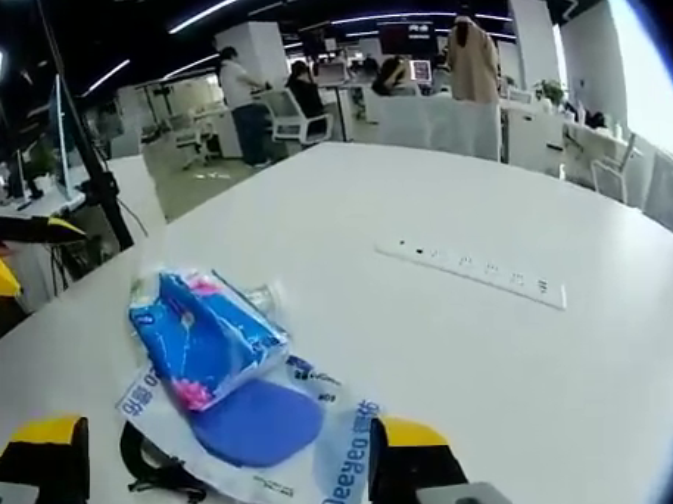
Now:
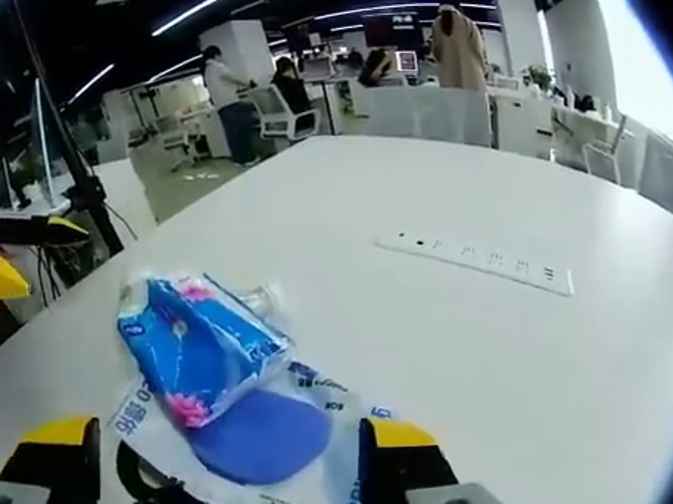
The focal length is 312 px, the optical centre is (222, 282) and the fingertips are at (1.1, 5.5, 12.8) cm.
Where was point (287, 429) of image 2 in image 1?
[282, 416]
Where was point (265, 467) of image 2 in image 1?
[260, 451]
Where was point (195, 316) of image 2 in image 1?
[202, 308]
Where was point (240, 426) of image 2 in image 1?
[239, 411]
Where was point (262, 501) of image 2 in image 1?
[256, 482]
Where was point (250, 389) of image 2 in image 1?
[250, 378]
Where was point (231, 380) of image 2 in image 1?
[233, 369]
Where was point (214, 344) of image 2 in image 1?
[219, 334]
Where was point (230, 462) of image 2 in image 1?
[228, 444]
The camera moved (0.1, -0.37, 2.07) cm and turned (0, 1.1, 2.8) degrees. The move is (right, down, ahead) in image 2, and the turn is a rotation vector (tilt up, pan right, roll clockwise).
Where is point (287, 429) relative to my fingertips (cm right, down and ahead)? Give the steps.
Same point in image 1: (282, 416)
Lens distortion: too large to triangulate
Depth ≈ 20.2 cm
Right of the camera ≈ 4.7 cm
Down from the camera ≈ 10.6 cm
Offset = (right, down, depth) - fingertips = (4.7, 10.6, 20.2) - (1.1, 5.5, 12.8) = (3.6, 5.1, 7.4) cm
Between the fingers? no
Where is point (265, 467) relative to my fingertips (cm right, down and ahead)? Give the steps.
Same point in image 1: (260, 451)
Lens distortion: too large to triangulate
Depth ≈ 18.3 cm
Right of the camera ≈ 3.0 cm
Down from the camera ≈ 12.6 cm
Offset = (right, down, depth) - fingertips = (3.0, 12.6, 18.3) - (1.1, 5.5, 12.8) = (1.9, 7.1, 5.5) cm
Between the fingers? no
